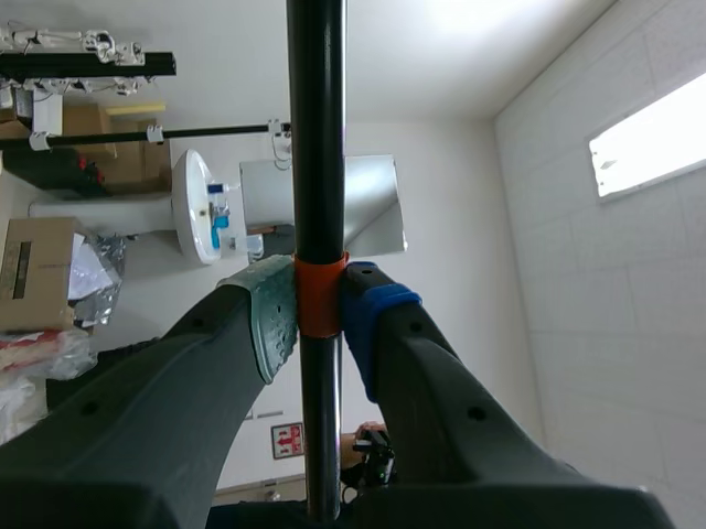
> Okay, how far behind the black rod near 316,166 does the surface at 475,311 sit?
approximately 2.69 metres
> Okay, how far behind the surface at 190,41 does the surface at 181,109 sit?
approximately 0.53 metres
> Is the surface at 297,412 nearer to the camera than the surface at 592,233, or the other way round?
the surface at 592,233
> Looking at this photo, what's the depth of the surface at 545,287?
approximately 2.53 metres
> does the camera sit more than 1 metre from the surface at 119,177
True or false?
true
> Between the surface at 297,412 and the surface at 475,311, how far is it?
approximately 1.28 metres
